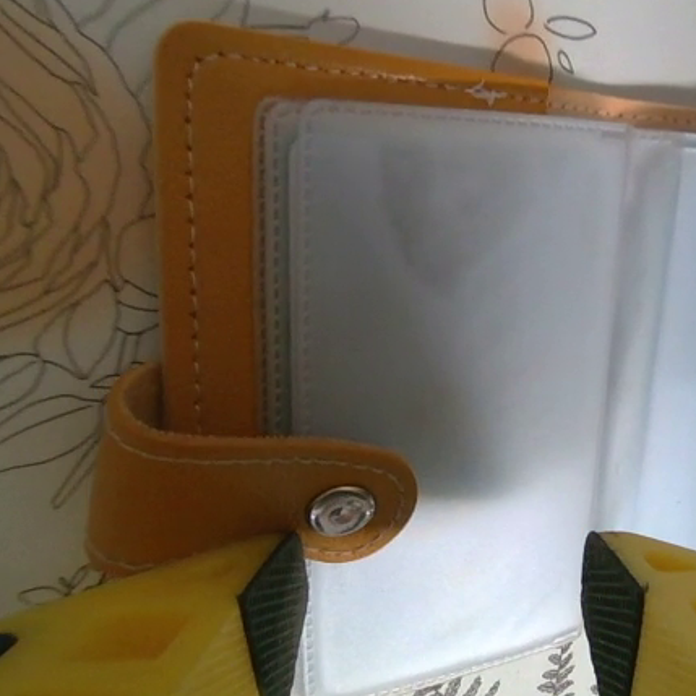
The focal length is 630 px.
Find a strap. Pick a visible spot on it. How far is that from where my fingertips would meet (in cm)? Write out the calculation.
Where the fingertips would meet: pixel (442, 561), depth ~ 9.4 cm
Strap: pixel (177, 495), depth ~ 7.6 cm
Ahead = object depth - fingertip depth = 7.6 - 9.4 = -1.8 cm
Right of the fingertips ~ -3.2 cm
Down from the fingertips ~ -1.4 cm
Distance = sqrt(ahead**2 + right**2 + down**2) = sqrt((-1.8)**2 + (-3.2)**2 + (-1.4)**2) = 3.9 cm
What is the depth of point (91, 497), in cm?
8.0
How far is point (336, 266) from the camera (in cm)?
8.6
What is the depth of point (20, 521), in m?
0.080
